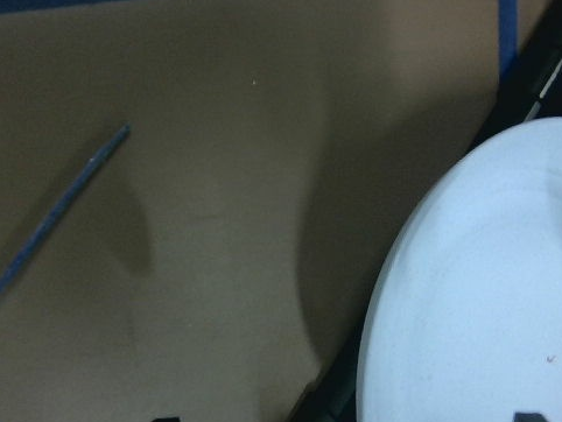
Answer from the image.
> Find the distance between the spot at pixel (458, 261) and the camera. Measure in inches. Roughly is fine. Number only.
8
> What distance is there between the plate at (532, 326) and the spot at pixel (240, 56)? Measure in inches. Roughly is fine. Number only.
7
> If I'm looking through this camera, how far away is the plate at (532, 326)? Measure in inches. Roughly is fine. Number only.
9
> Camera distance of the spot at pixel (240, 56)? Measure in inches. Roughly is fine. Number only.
8
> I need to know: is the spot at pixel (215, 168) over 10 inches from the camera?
no
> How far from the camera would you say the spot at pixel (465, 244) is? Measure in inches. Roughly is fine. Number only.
8
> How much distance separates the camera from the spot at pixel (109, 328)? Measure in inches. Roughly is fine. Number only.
8
